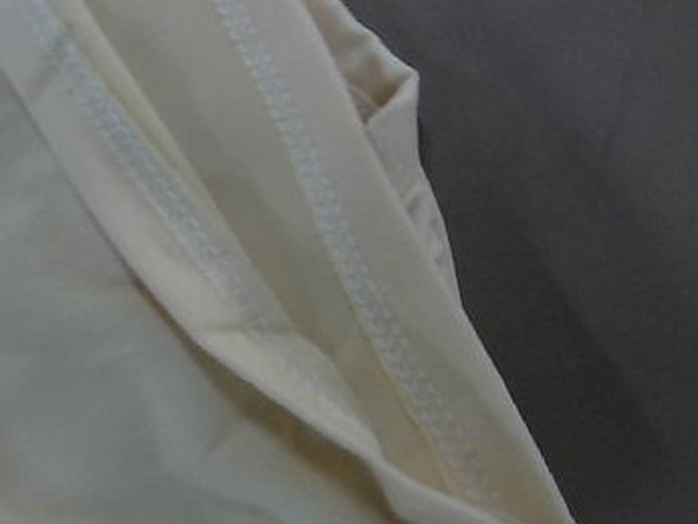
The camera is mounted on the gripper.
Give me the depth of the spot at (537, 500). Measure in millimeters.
201 millimeters

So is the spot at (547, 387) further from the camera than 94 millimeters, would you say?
Yep

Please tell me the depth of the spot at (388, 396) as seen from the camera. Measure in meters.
0.207 meters

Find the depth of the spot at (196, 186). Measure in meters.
0.212 meters

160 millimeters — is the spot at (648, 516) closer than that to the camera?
Nope

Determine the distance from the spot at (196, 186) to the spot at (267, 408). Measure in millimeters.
52 millimeters

